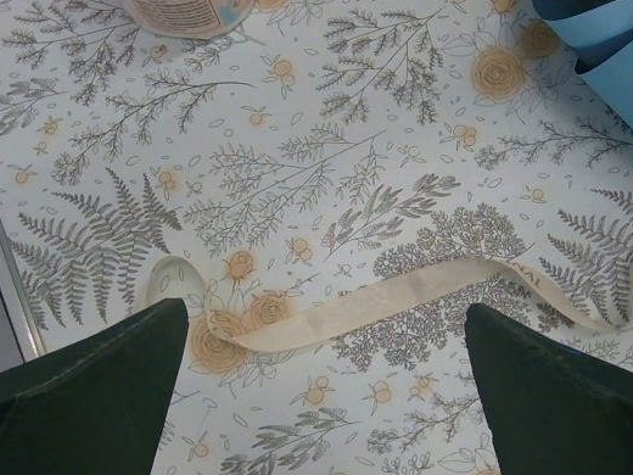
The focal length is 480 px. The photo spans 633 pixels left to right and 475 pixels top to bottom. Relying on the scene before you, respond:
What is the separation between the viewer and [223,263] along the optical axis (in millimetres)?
343

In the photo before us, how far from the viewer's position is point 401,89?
1.148 feet

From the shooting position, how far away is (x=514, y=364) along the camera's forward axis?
4.28 inches

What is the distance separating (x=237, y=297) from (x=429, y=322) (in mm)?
137

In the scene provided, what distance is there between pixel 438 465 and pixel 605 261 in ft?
0.617

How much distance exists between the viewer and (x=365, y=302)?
336mm

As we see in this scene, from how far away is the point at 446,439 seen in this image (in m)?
0.327

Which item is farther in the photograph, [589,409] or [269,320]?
[269,320]

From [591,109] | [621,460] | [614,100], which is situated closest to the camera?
[621,460]

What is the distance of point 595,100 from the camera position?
1.128ft

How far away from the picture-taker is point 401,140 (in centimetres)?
34.7

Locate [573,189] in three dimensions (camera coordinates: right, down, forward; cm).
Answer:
(18.6, -3.5, 33.9)

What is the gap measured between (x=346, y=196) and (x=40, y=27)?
0.261 m

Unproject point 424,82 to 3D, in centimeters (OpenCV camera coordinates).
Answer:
(7.9, -11.3, 35.0)

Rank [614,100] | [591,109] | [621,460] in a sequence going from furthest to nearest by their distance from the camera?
[591,109] > [614,100] > [621,460]

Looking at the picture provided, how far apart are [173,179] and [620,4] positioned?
0.307m

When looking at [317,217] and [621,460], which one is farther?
[317,217]

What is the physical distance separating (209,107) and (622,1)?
0.272m

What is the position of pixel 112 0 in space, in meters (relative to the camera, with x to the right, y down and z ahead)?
(-0.152, -0.176, 0.363)

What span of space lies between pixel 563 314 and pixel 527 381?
0.265 m

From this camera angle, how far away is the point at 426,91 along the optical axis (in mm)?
349

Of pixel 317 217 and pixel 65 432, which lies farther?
pixel 317 217

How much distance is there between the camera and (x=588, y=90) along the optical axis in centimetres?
34.5
